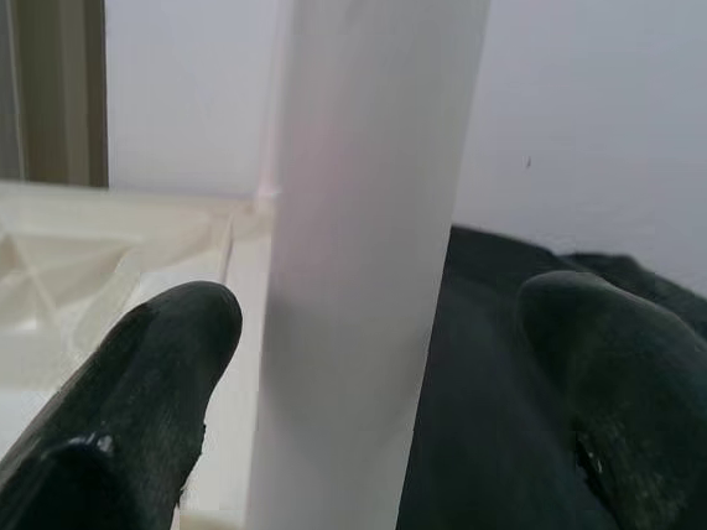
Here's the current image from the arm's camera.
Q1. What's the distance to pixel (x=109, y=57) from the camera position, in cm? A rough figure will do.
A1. Approx. 53 centimeters.

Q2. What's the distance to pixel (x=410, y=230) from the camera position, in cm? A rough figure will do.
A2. Approx. 9 centimeters.

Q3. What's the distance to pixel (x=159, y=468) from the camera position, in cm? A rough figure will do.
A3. Approx. 6 centimeters.

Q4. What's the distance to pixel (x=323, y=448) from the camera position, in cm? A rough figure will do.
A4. Approx. 10 centimeters.

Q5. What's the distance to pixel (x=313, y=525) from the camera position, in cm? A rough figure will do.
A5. Approx. 11 centimeters.

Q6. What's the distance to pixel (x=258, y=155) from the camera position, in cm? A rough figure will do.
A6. Approx. 55 centimeters.

